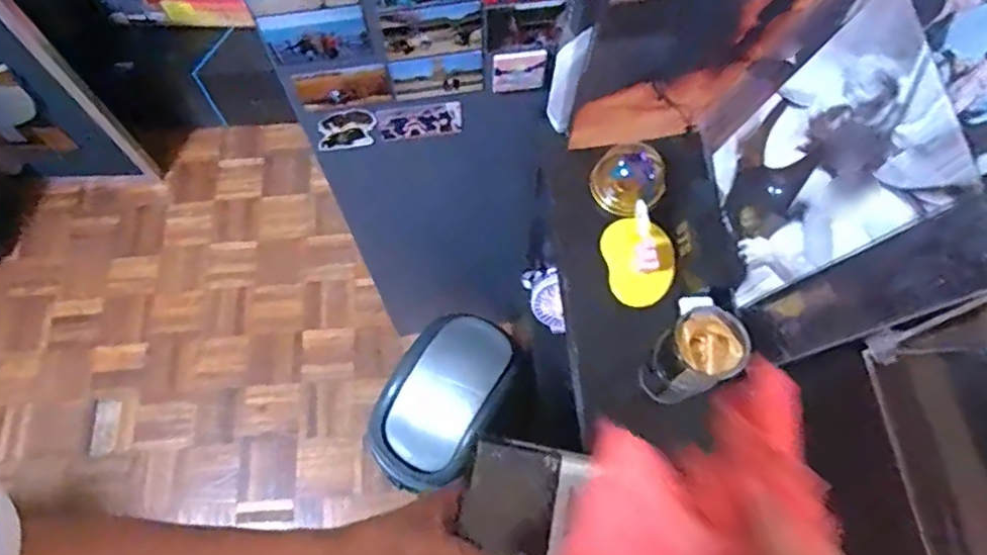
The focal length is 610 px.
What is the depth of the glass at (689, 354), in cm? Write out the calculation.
Opposite edges: (639, 382), (744, 326)
True size ≈ 9.1 cm
Apparent size = √((744 - 639)² + (382 - 326)²) = 119 px
Depth = focal length · true size / apparent size = 610 · 9.1 / 119 = 46.6 cm
